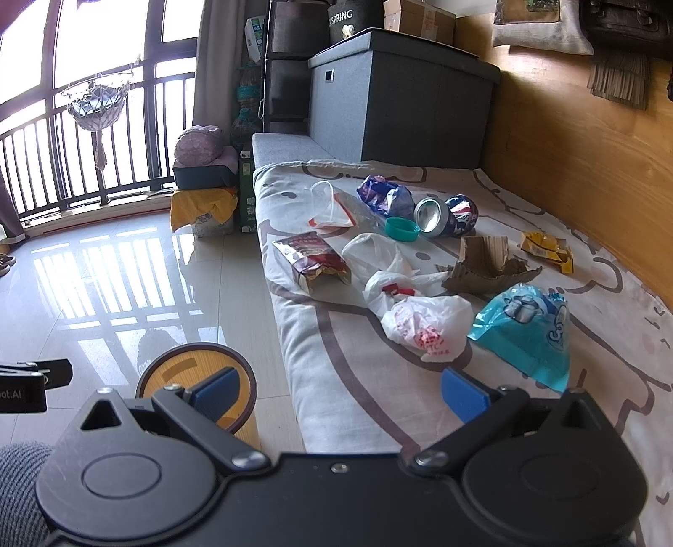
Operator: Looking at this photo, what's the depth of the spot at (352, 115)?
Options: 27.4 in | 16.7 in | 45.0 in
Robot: 27.4 in
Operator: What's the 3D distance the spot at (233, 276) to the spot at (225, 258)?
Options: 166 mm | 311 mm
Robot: 166 mm
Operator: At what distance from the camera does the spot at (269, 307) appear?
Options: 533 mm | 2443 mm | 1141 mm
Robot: 1141 mm
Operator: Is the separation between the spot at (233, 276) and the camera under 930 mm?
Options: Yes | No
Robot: No
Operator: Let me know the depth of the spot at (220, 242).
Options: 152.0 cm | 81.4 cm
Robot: 152.0 cm
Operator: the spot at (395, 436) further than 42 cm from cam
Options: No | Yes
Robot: No
